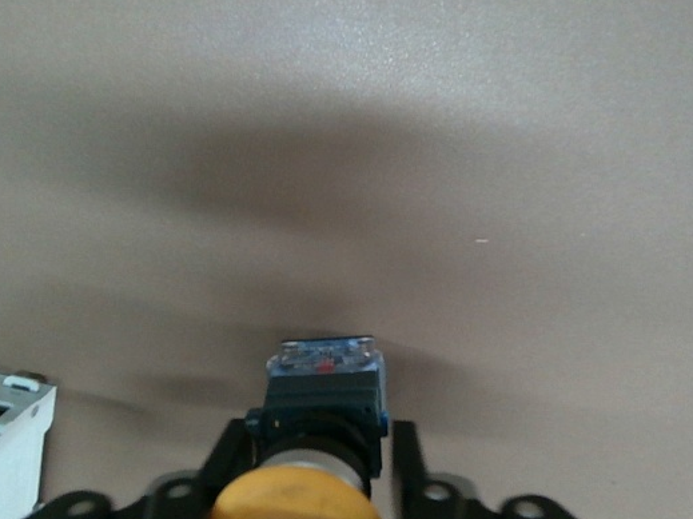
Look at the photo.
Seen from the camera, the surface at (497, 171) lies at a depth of sixteen centimetres.
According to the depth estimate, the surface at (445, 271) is seventeen centimetres from the camera.
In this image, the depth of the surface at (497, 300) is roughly seventeen centimetres.
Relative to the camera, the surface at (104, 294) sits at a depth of seventeen centimetres.
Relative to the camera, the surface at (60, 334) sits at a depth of seventeen centimetres.
